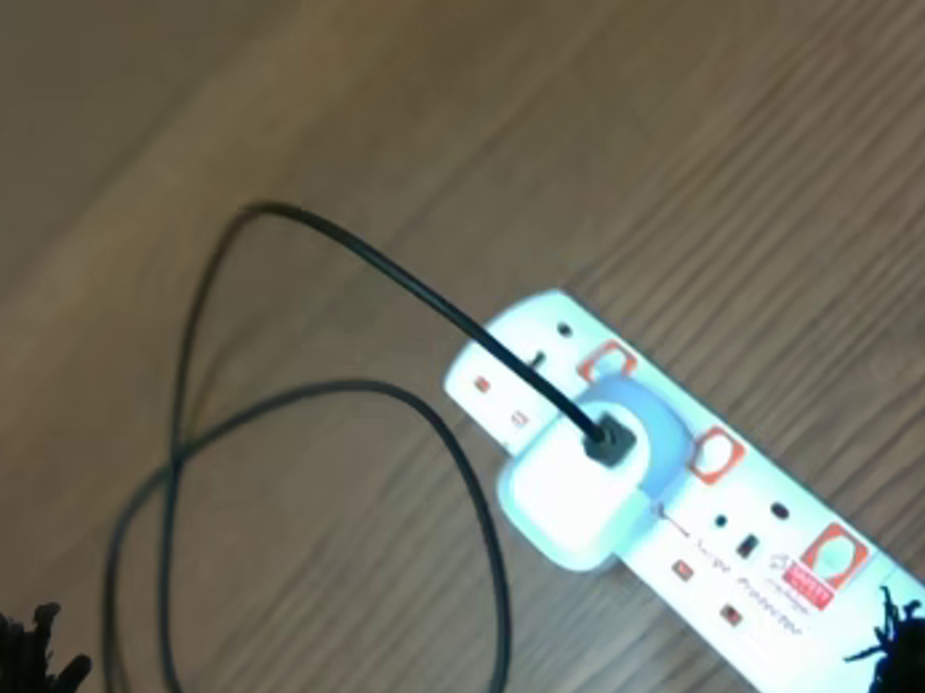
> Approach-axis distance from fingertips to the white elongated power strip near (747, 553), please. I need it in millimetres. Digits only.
176
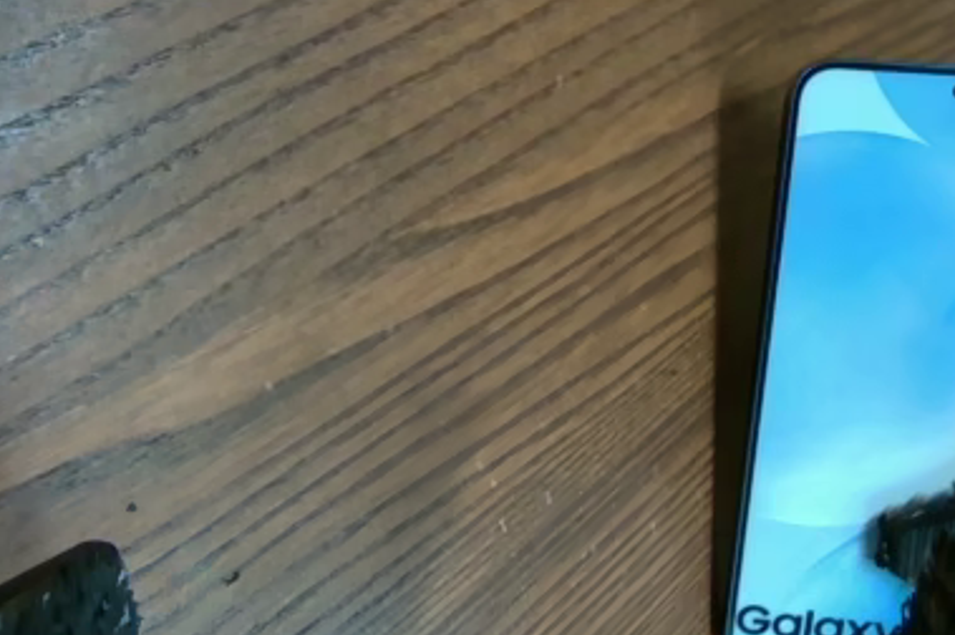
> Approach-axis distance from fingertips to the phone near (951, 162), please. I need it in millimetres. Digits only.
109
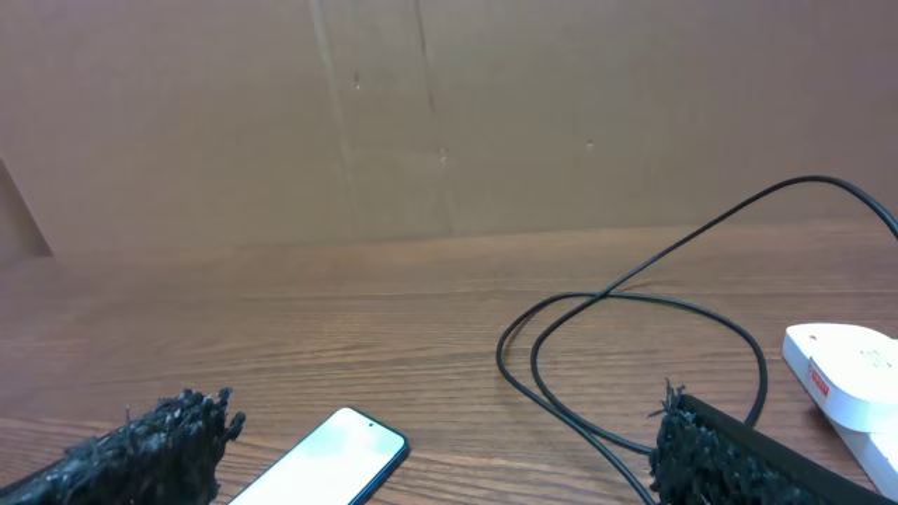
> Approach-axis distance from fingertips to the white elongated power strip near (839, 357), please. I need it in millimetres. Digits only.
167
